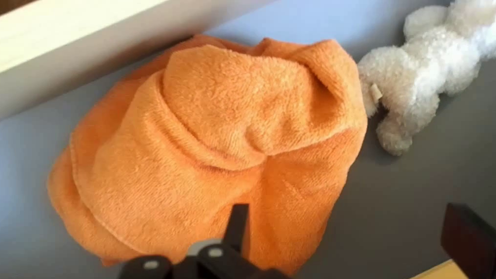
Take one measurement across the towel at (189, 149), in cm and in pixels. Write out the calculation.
Real size: about 23.2 cm
Opposite edges: (68, 143), (354, 159)
Size in pixels = sqrt((354 - 68)^2 + (159 - 143)^2) = 286 px
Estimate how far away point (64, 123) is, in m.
0.364
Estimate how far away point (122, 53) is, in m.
0.289
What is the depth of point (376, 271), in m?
0.454
